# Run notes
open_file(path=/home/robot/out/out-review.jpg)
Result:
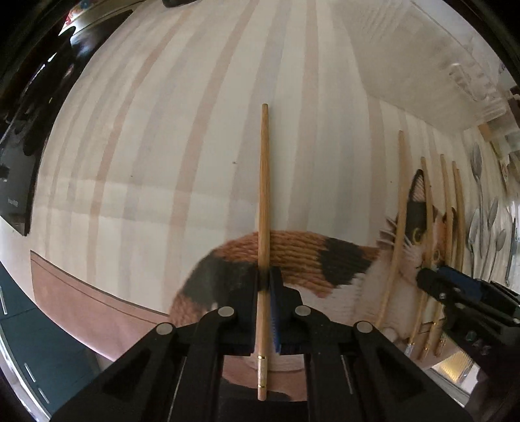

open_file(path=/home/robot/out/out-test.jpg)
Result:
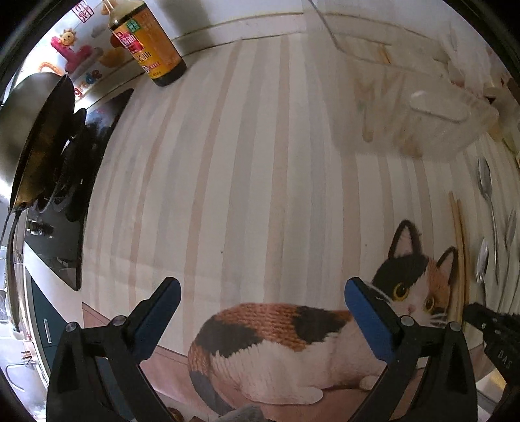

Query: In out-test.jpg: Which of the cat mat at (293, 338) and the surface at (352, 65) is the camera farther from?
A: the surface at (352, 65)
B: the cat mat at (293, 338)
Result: A
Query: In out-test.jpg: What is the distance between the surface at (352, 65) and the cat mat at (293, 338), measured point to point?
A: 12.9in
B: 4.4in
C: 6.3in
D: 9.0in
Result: A
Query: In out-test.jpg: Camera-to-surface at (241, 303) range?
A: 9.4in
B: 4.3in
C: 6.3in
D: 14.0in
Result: C
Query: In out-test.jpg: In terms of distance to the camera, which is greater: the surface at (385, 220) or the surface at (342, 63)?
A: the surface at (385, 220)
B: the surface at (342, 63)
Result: B
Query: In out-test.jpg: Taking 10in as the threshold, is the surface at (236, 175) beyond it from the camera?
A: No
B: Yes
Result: A
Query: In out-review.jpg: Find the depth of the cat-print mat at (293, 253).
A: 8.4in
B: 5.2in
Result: B
